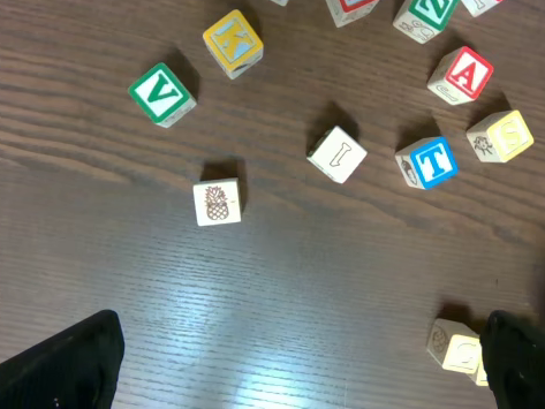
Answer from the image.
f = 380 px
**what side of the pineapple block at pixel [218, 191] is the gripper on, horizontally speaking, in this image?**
right

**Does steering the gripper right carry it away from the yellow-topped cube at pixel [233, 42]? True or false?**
true

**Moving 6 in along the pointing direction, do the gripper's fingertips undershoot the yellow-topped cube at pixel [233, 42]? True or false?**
true

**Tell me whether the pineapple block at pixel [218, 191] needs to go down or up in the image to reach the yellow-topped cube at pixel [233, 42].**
up

